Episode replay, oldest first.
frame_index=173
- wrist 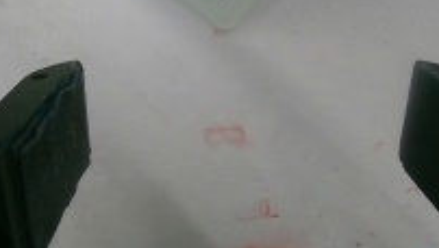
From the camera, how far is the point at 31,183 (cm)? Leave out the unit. 7.1
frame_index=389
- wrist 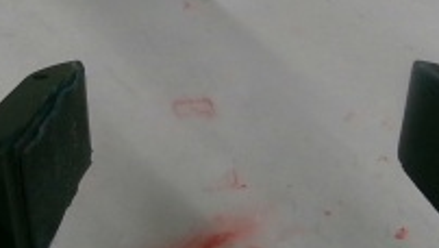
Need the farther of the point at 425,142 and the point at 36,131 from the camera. point at 425,142
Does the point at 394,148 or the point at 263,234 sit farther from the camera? point at 394,148
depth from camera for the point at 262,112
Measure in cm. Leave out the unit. 16.4
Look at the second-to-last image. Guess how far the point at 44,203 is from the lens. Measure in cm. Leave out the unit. 7.7
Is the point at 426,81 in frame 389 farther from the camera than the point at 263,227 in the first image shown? Nope
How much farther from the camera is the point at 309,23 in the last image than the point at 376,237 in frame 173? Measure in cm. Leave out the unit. 3.8
